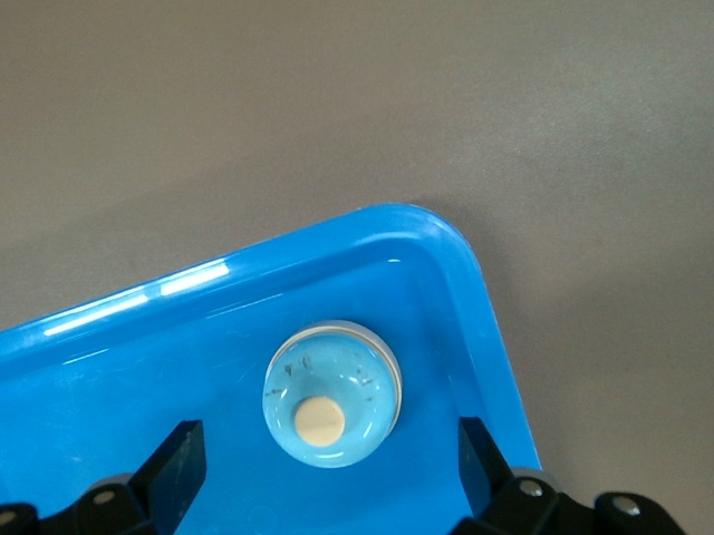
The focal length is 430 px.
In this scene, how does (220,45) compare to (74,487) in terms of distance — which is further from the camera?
(74,487)

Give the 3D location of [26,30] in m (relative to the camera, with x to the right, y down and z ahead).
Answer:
(-0.166, -0.119, 0.213)

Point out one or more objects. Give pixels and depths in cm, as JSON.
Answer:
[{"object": "light blue bell", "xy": [331, 394], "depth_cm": 17.1}]

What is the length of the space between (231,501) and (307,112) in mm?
198

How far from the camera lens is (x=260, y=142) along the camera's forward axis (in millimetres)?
205

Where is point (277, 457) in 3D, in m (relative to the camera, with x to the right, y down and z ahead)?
(-0.041, 0.095, 0.216)

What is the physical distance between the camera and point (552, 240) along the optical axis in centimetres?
19.4

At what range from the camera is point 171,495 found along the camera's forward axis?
0.402 ft

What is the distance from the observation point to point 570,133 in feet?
0.623

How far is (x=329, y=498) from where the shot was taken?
0.214 metres

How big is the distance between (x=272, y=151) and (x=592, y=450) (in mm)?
206

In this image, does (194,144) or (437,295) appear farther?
(194,144)

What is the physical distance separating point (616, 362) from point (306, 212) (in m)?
0.159

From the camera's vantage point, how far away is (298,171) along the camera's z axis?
0.670ft

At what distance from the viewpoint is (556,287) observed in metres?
0.195

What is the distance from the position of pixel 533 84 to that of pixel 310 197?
112mm

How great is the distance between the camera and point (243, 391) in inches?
8.46

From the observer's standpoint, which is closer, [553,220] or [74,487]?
[553,220]
